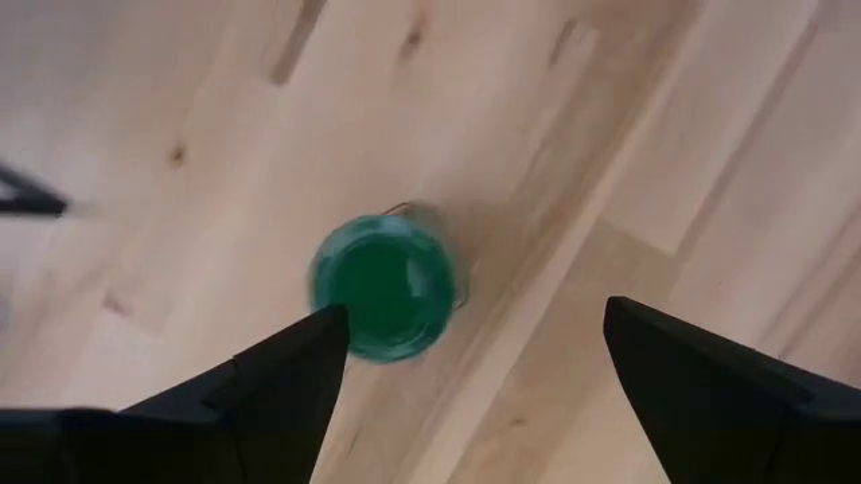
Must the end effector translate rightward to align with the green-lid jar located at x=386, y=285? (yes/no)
No.
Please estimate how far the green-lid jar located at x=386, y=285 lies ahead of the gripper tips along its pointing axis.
Approx. 15 millimetres.
